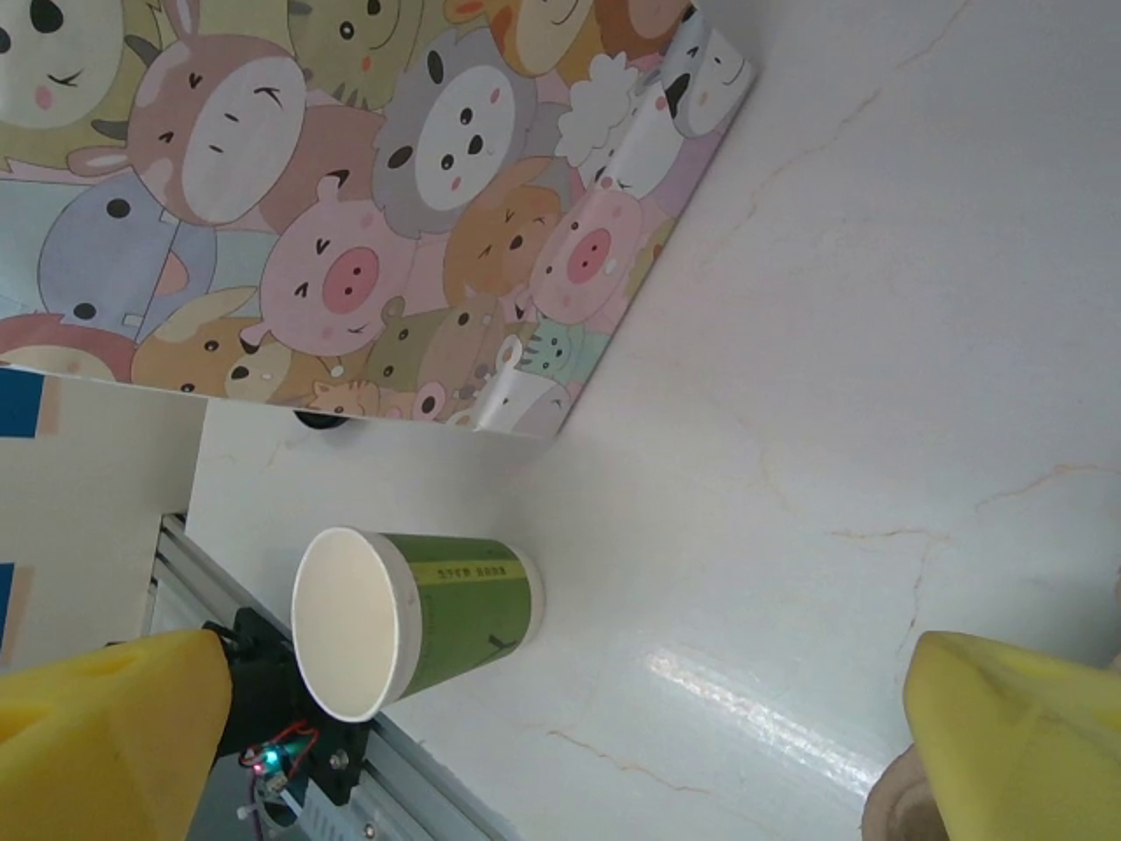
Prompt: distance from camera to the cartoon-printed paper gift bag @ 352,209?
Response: About 22.8 centimeters

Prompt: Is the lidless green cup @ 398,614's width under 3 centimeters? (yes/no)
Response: No

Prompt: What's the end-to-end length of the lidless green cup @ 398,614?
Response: About 12.1 centimeters

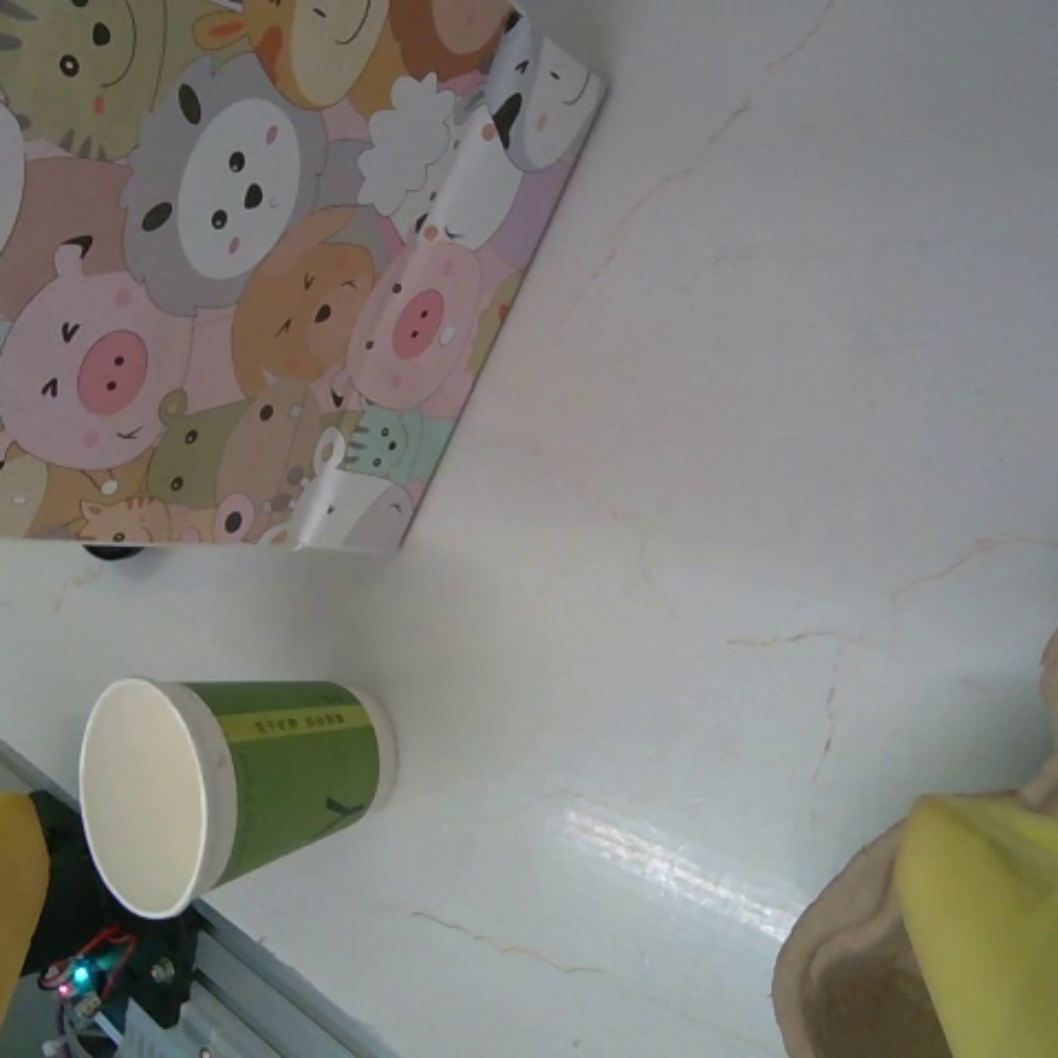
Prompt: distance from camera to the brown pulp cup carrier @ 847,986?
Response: About 23.4 centimeters

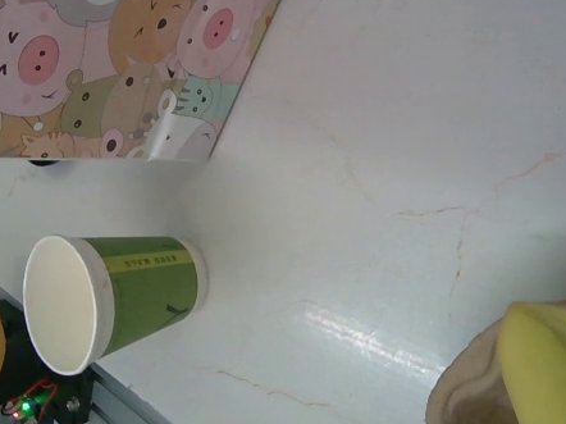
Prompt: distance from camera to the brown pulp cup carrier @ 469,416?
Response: About 23.3 centimeters

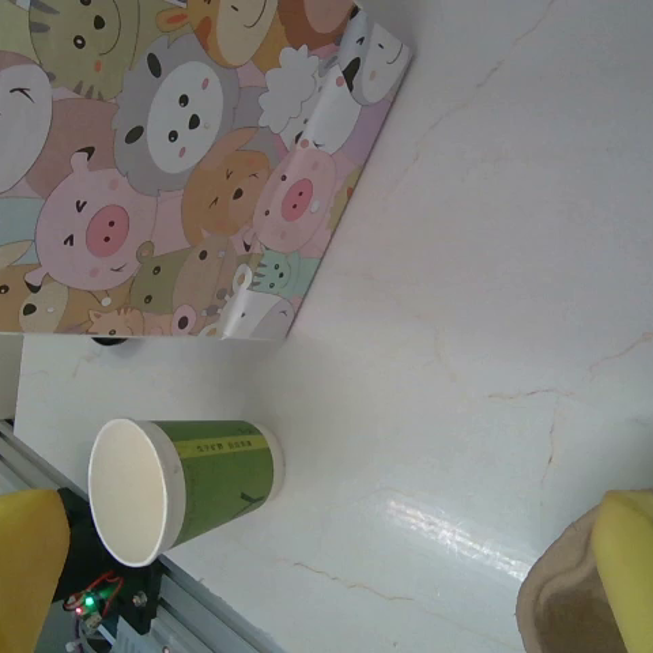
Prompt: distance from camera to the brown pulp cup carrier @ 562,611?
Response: About 23.4 centimeters

